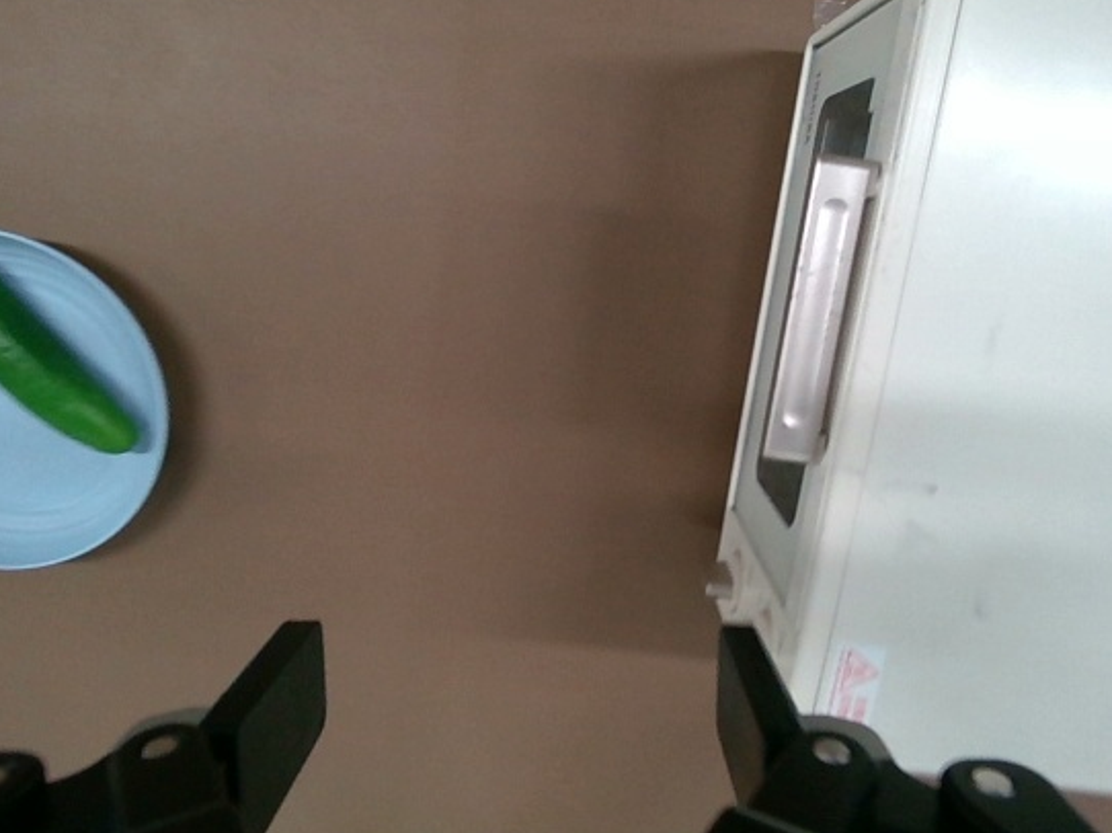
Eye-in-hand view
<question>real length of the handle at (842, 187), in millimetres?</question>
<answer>about 132mm</answer>
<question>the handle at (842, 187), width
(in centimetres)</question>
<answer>about 2.2cm</answer>
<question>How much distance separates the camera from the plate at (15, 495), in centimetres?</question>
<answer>about 53.6cm</answer>
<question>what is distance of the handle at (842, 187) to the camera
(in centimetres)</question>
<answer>about 33.1cm</answer>
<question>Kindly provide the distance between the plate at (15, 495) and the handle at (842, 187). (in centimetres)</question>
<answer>about 56.3cm</answer>
